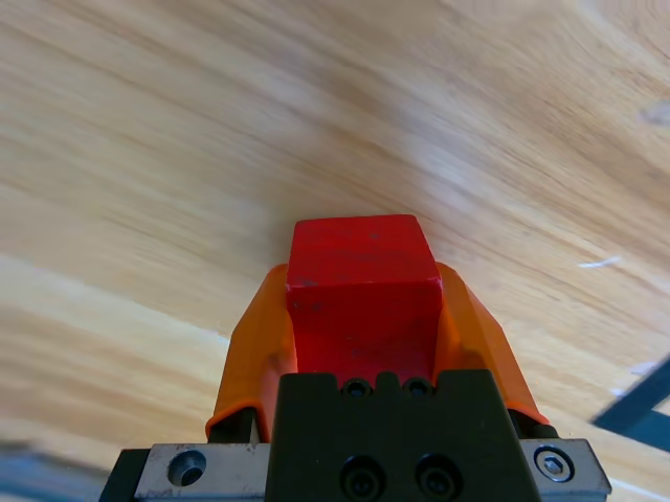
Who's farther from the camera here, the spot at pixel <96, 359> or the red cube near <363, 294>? the spot at pixel <96, 359>
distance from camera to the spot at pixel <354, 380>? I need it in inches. approx. 3.3 in
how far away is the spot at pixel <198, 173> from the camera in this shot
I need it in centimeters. approx. 13.8 cm
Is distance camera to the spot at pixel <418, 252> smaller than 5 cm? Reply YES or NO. NO
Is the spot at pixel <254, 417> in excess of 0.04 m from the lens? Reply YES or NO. YES
